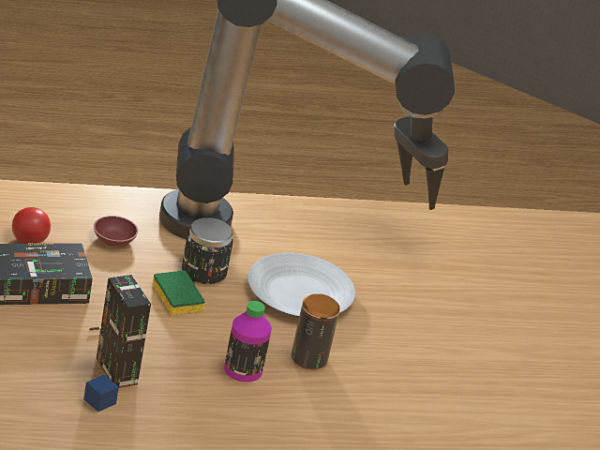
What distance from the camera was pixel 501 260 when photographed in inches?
147.40

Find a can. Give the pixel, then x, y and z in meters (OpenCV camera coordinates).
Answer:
[315,331], at (0.027, 0.183, 3.294)

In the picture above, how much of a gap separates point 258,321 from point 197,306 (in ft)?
0.697

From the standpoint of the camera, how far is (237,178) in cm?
554.8

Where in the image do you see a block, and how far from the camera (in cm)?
(100,393), 312.9 cm

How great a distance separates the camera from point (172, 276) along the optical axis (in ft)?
11.355

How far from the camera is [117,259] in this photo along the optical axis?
351.7 cm

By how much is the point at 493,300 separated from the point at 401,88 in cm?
47.4

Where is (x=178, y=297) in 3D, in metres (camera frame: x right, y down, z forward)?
(-0.216, 0.129, 3.410)

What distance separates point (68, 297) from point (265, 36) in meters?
3.046

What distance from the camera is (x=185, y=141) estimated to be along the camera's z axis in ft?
11.774

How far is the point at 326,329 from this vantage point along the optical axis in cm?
329.6

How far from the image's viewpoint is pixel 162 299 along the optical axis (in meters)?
3.430

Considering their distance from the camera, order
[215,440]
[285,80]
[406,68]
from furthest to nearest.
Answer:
[285,80], [406,68], [215,440]

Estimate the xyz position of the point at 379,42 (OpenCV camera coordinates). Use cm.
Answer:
(14.1, -32.4, 340.6)

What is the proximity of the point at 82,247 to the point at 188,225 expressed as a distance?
0.794 feet

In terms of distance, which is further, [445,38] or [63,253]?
[445,38]

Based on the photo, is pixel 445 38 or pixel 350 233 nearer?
pixel 350 233

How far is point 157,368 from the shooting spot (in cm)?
327.0
